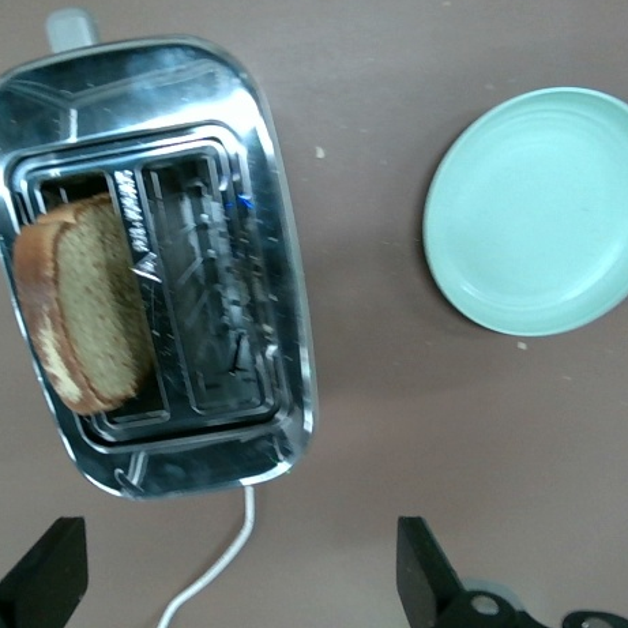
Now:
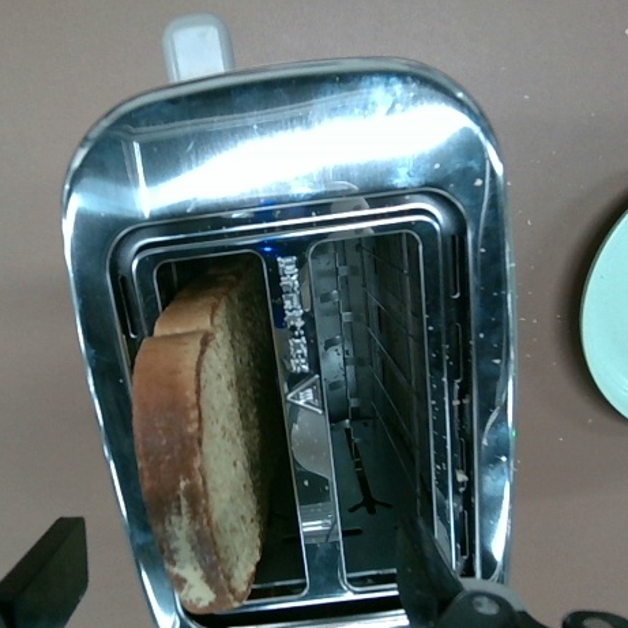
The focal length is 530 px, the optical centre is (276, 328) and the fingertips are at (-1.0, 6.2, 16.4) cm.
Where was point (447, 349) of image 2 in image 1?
[243, 234]
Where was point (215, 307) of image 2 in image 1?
[81, 210]
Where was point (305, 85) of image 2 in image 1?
[120, 56]
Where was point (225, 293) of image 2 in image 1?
[94, 204]
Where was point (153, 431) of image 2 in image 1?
[25, 275]
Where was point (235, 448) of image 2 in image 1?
[103, 307]
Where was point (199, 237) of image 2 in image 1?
[66, 162]
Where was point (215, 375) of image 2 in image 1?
[78, 251]
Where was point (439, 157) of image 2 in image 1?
[213, 99]
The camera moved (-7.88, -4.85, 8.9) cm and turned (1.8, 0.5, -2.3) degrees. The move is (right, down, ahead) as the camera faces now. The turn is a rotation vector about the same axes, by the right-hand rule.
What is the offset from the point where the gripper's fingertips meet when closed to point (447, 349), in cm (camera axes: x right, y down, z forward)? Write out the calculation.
Same point in image 1: (243, 234)
Lens distortion: small
With the camera's turn undone = (243, 234) rotated by (-1.8, -0.5, 2.3) degrees = (242, 250)
Disparity in x = 242 - 447 = -205 px
Pixels from centre = 242 - 276 = -34 px
Depth = (focal length × move right - pixels from centre × move ahead) / disparity = (530 × (-7.88) - (-34) × 8.9) / (-205) = (-4176.4 - (-302.6)) / (-205) = -3873.8 / (-205) = 18.9 cm
Right of the camera = (x - centre x) × depth / focal length = (447 - 276) × 18.9 / 530 = 6.1 cm
Down from the camera = (y - centre y) × depth / focal length = (349 - 328) × 18.9 / 530 = 0.7 cm
Offset = (right, down, depth) - fingertips = (6.1, 0.7, 18.9) - (-1.0, 6.2, 16.4) = (7.1, -5.5, 2.5) cm
Between the fingers? no
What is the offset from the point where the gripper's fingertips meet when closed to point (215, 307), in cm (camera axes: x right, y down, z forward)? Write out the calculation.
Same point in image 1: (81, 210)
Lens distortion: small
With the camera's turn undone = (81, 210) rotated by (-1.8, -0.5, 2.3) degrees = (82, 219)
Disparity in x = 82 - 215 = -133 px
Pixels from centre = 82 - 276 = -194 px
Depth = (focal length × move right - pixels from centre × move ahead) / disparity = (530 × (-7.88) - (-194) × 8.9) / (-133) = (-4176.4 - (-1726.6)) / (-133) = -2449.8 / (-133) = 18.4 cm
Right of the camera = (x - centre x) × depth / focal length = (215 - 276) × 18.4 / 530 = -2.1 cm
Down from the camera = (y - centre y) × depth / focal length = (307 - 328) × 18.4 / 530 = -0.7 cm
Offset = (right, down, depth) - fingertips = (-2.1, -0.7, 18.4) - (-1.0, 6.2, 16.4) = (-1.1, -6.9, 2.0) cm
Between the fingers? no
